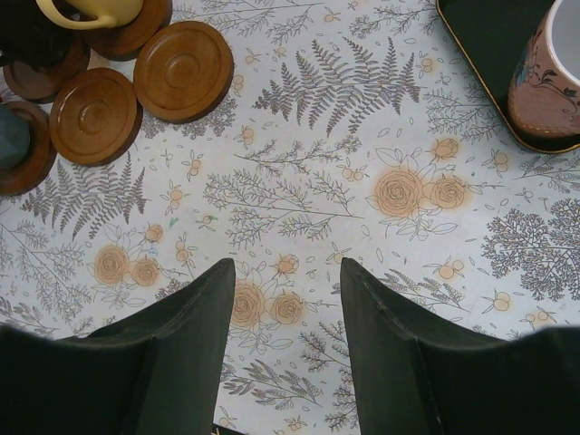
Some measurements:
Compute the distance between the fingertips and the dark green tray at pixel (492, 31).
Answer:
306 millimetres
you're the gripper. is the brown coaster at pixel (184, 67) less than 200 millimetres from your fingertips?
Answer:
no
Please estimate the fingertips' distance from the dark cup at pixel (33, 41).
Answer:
394 millimetres
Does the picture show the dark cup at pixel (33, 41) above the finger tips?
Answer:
yes
